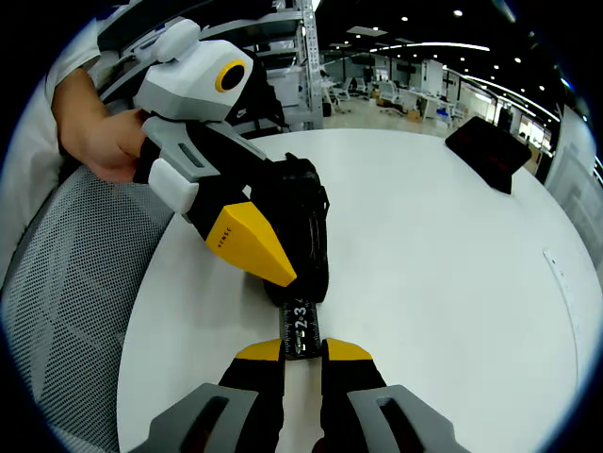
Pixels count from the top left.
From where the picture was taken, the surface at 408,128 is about 258 cm away.
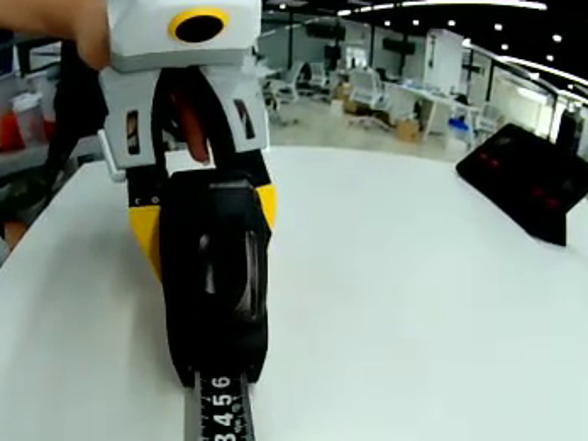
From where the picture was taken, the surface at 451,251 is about 31 cm away.
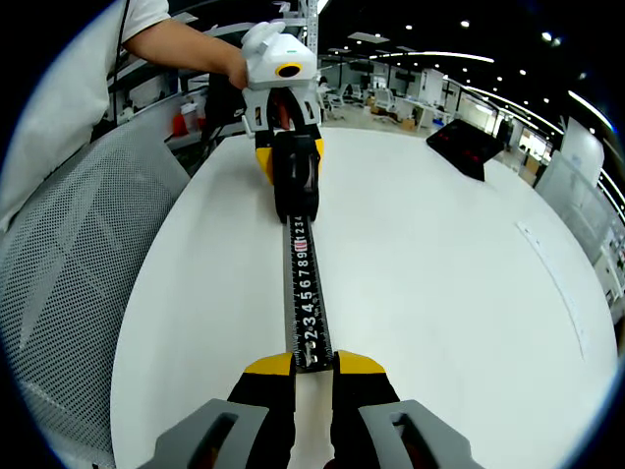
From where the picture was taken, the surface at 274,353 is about 12 cm away.
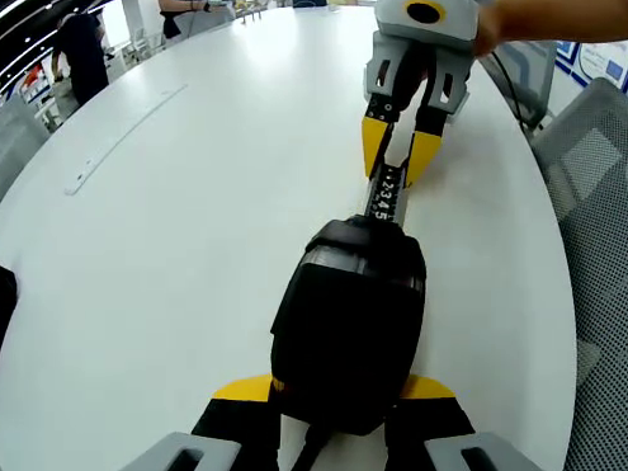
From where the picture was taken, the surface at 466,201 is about 21 cm away.
